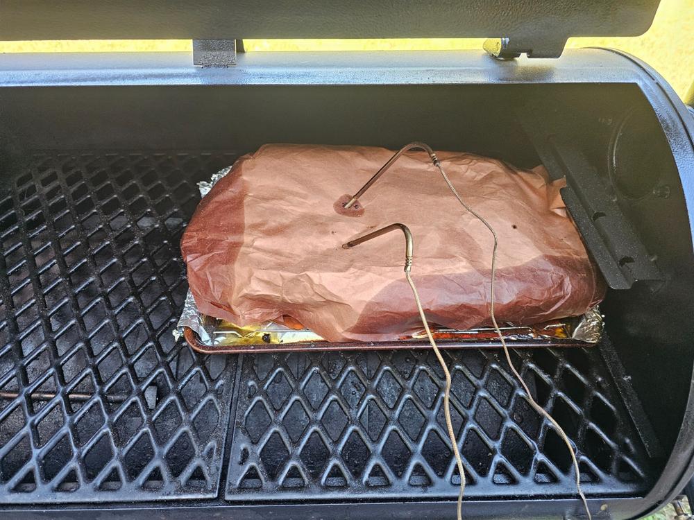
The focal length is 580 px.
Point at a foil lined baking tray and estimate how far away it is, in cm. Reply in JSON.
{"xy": [309, 340], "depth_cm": 61.4}
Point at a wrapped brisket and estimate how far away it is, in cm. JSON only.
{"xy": [365, 283], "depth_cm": 57.6}
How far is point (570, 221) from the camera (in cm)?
63.6
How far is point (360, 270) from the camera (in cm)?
58.1
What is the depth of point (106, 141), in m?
0.761
